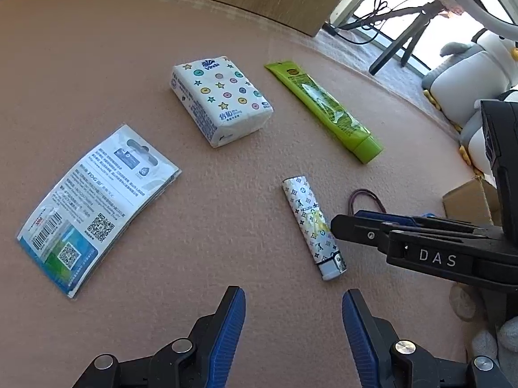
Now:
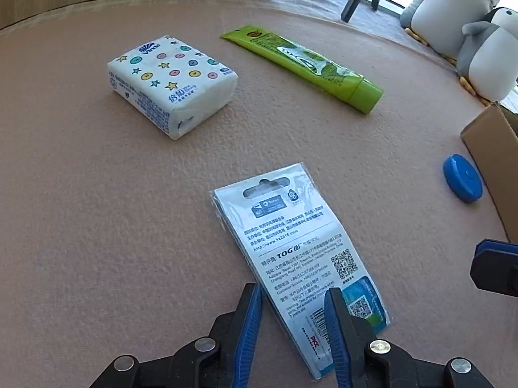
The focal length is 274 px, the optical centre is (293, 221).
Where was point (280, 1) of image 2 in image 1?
[321, 41]
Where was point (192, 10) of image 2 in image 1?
[246, 32]
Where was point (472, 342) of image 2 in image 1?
hidden
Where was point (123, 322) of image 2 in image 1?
[144, 272]
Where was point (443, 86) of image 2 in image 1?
[441, 151]
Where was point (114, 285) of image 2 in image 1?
[144, 243]
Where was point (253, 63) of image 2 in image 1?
[285, 98]
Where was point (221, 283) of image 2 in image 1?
[225, 263]
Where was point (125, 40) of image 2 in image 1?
[185, 43]
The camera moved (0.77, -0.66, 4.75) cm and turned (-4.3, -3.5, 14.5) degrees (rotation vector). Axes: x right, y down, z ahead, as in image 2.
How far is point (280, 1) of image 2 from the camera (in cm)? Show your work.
In image 1: (321, 41)
Lens distortion: too large to triangulate
Estimated depth ≈ 29.0 cm
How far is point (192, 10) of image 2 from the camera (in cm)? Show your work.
In image 1: (246, 32)
Lens distortion: too large to triangulate
Estimated depth ≈ 21.7 cm
